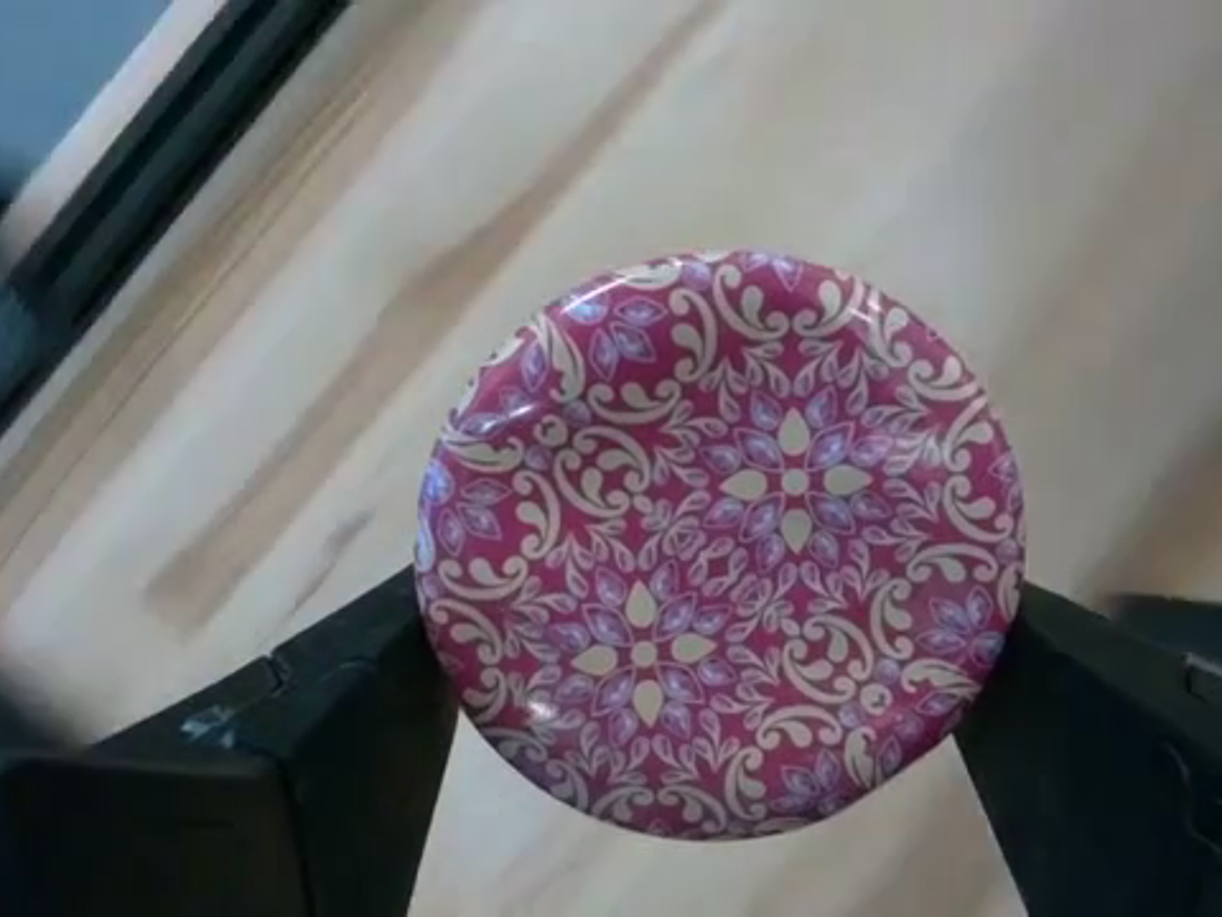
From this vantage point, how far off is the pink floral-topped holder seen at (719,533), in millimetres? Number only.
78
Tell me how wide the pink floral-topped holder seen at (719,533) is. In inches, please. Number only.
2.2
